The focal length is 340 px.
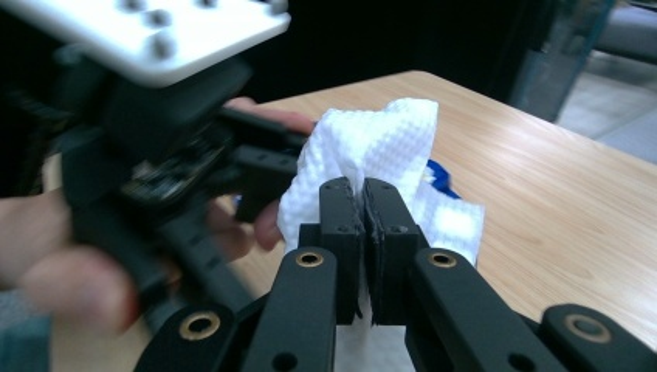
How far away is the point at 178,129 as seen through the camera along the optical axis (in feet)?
0.253

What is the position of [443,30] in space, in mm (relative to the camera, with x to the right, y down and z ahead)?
(458, -611, 1317)

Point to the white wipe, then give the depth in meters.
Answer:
(380,146), 0.134 meters

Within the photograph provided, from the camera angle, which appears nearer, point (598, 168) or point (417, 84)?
point (598, 168)

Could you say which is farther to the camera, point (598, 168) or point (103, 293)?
point (598, 168)

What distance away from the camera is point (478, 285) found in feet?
0.241

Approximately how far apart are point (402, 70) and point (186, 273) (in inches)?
60.24

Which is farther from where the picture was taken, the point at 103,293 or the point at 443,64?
the point at 443,64

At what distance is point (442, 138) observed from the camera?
0.430 metres

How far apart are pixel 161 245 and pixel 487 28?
1427 mm

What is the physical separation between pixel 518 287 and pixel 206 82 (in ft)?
0.870

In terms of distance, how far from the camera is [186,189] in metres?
0.096

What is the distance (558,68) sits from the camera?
1544 mm

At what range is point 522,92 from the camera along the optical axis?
4.524 feet

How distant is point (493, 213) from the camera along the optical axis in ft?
1.050

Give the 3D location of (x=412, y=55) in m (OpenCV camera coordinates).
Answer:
(0.365, -0.559, 1.435)

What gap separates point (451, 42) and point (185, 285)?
146.1 cm

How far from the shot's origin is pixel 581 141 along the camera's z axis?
43.9 cm
